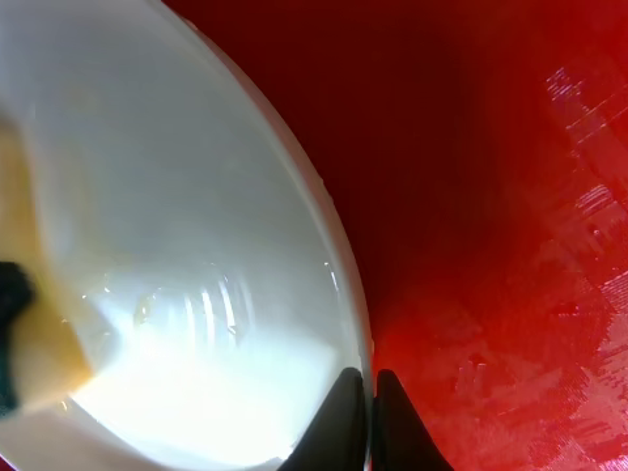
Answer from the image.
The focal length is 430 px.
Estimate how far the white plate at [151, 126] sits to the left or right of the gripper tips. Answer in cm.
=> 5 cm to the left
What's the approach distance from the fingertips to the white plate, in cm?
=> 4 cm
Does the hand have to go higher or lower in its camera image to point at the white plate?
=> Up
